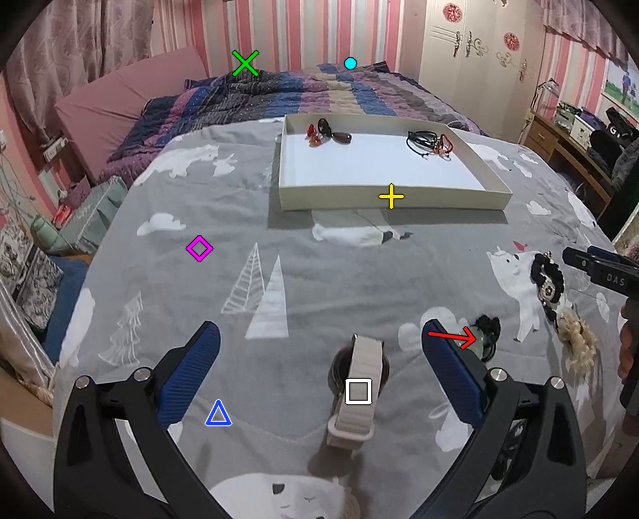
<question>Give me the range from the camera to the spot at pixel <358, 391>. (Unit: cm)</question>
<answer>Approximately 13.0 centimetres</answer>
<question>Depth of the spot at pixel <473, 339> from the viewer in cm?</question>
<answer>Approximately 17.4 centimetres</answer>
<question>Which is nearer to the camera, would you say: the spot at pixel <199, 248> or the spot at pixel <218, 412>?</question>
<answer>The spot at pixel <218, 412></answer>
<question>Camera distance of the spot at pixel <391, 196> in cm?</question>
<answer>Approximately 26.8 centimetres</answer>
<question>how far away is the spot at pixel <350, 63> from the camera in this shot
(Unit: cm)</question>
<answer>Approximately 211.9 centimetres</answer>
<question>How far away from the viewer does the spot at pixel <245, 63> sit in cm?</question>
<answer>Approximately 203.9 centimetres</answer>
